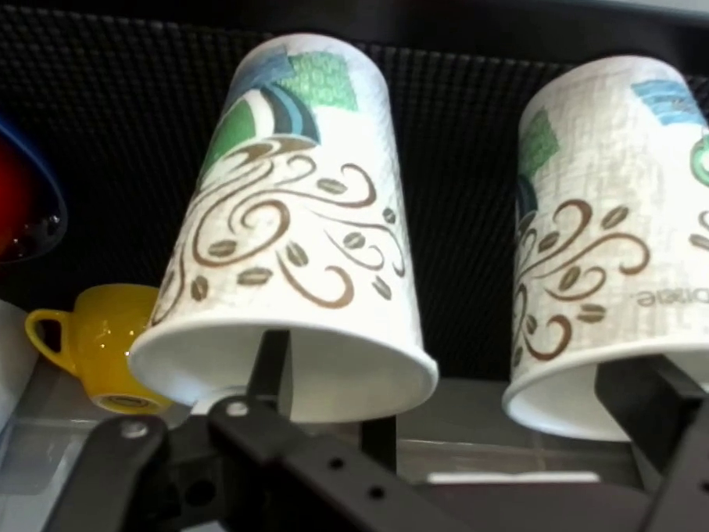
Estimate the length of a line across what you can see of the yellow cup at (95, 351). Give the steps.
Physical size: about 7.4 cm
Endpoints: (88, 289), (103, 408)
Apparent size = sqrt((103 - 88)^2 + (408 - 289)^2) = 120 px
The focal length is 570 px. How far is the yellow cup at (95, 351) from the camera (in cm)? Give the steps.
Depth = focal length * physical size / apparent size = 570 * 7.4 / 120 = 35.1 cm
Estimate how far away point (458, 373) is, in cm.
44.5
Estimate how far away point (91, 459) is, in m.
0.10
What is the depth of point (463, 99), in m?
0.21
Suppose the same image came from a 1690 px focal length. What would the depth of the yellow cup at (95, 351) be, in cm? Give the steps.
Depth = focal length * physical size / apparent size = 1690 * 7.4 / 120 = 104.2 cm
